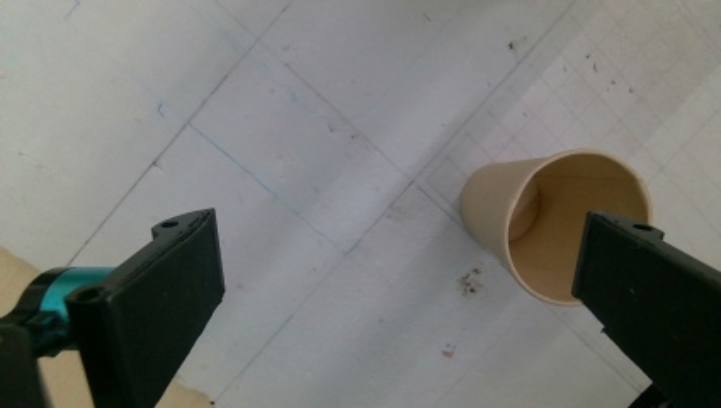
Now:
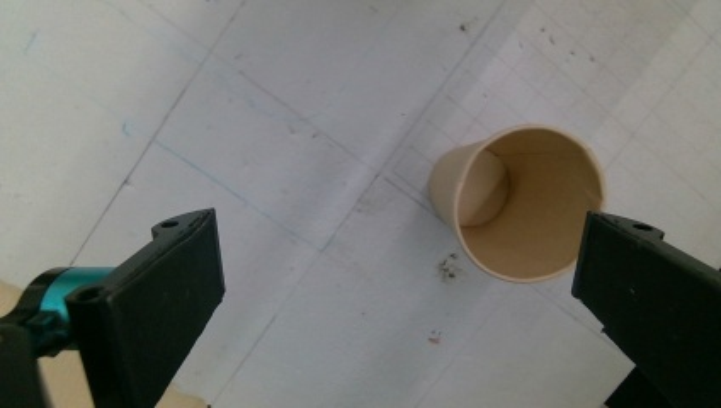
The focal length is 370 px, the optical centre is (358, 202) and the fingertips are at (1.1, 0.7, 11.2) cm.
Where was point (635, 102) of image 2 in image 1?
[666, 137]
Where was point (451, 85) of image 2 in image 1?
[493, 101]
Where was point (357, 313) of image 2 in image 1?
[375, 320]
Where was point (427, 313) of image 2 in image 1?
[444, 326]
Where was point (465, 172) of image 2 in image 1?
[520, 189]
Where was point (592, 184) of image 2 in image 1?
[639, 214]
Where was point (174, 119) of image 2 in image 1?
[212, 104]
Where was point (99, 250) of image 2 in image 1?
[118, 232]
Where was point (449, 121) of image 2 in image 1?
[488, 137]
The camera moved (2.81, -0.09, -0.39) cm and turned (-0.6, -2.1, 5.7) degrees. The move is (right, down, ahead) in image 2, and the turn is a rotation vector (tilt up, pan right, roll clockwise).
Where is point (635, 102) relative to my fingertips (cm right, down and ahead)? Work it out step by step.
Same point in image 1: (666, 137)
Lens distortion: small
With the camera's turn undone = (666, 137) rotated by (0.6, 2.1, -5.7) degrees = (682, 99)
Shift in x = 682 − 635 = 47 px
Pixels from centre = 682 − 358 = 324 px
Depth = (focal length × move right − pixels from centre × move ahead) ÷ shift = (370 × 2.81 − 324 × (-0.39)) ÷ 47 = (1039.7 − (-126.36)) ÷ 47 = 1166.06 ÷ 47 = 24.8 cm
Right of the camera ≈ 18.8 cm
Down from the camera ≈ -6.8 cm
From the fingertips = (right, down, depth) − fingertips = (18.8, -6.8, 24.8) − (1.1, 0.7, 11.2) = (17.7, -7.5, 13.6) cm
Is that point where the fingertips would close? no
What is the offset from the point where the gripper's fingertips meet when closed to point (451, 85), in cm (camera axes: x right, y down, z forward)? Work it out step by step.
Same point in image 1: (493, 101)
Lens distortion: small
With the camera's turn undone = (493, 101) rotated by (0.6, 2.1, -5.7) degrees = (498, 82)
Shift in x = 498 − 451 = 47 px
Pixels from centre = 498 − 358 = 140 px
Depth = (focal length × move right − pixels from centre × move ahead) ÷ shift = (370 × 2.81 − 140 × (-0.39)) ÷ 47 = (1039.7 − (-54.6)) ÷ 47 = 1094.3 ÷ 47 = 23.3 cm
Right of the camera = (x − centre x) × depth ÷ focal length = (451 − 358) × 23.3 ÷ 370 = 5.9 cm
Down from the camera = (y − centre y) × depth ÷ focal length = (85 − 202) × 23.3 ÷ 370 = -7.4 cm
From the fingertips = (right, down, depth) − fingertips = (5.9, -7.4, 23.3) − (1.1, 0.7, 11.2) = (4.8, -8.1, 12.1) cm
Is that point where the fingertips would close? no
